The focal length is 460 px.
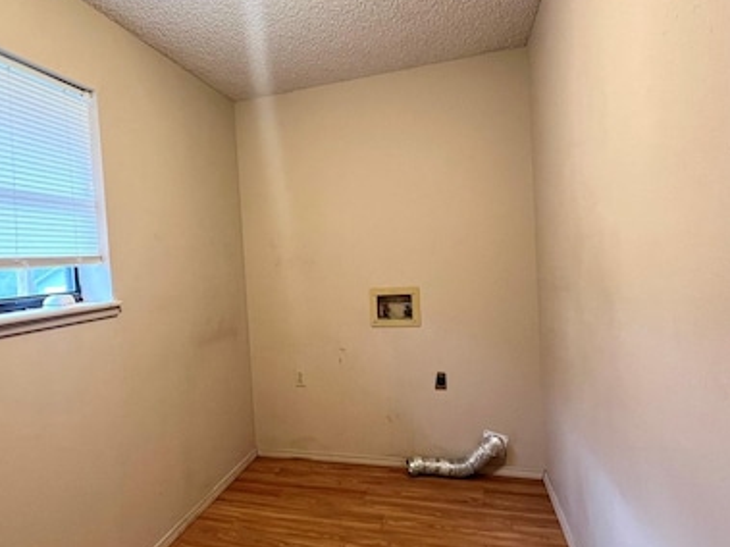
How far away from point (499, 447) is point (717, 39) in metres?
2.55

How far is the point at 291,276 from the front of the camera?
3.23 metres

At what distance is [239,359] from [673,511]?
2.49m

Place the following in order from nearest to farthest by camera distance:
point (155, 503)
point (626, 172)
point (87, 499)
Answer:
point (626, 172) → point (87, 499) → point (155, 503)

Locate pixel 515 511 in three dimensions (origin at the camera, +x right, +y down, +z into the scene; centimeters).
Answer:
(75, 128, 264)

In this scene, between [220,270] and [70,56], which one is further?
[220,270]

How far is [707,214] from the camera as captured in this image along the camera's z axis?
3.25 feet

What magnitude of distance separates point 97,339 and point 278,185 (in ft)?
5.86

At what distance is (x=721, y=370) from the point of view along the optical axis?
961 mm

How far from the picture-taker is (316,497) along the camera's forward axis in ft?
8.85

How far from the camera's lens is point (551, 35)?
7.28 ft

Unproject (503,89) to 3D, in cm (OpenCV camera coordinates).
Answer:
(78, -111, 300)

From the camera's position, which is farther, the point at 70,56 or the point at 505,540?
the point at 505,540

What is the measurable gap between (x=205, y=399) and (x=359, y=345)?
110 cm

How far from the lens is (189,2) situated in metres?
1.92

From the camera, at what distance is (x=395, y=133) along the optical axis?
310 centimetres

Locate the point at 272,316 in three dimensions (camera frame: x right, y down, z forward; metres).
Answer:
(-0.71, 0.32, 3.26)

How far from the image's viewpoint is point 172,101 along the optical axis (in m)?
2.43

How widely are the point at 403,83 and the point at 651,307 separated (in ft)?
7.47

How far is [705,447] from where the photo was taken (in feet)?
3.35

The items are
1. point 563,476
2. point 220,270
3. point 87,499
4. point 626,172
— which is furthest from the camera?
point 220,270

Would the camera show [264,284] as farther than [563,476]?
Yes

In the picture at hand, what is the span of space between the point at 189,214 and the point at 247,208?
0.72 meters
